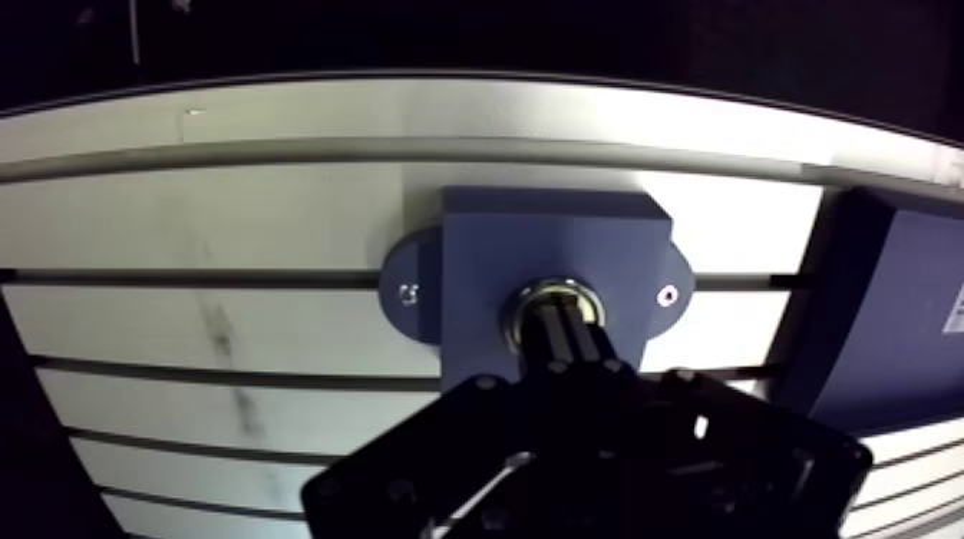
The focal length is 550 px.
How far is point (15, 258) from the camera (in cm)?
19.1
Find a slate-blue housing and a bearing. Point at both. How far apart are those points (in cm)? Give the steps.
Slate-blue housing: pixel (488, 258), depth ≈ 17.3 cm
Bearing: pixel (557, 287), depth ≈ 17.4 cm
Difference across the image ≈ 2.4 cm
Depth difference = 17.4 - 17.3 = 0.1 cm
Total distance = √(difference across the image² + depth difference²) = √(2.4² + 0.1²) = 2.4 cm
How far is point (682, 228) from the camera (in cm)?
19.7
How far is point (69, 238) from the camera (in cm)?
18.8
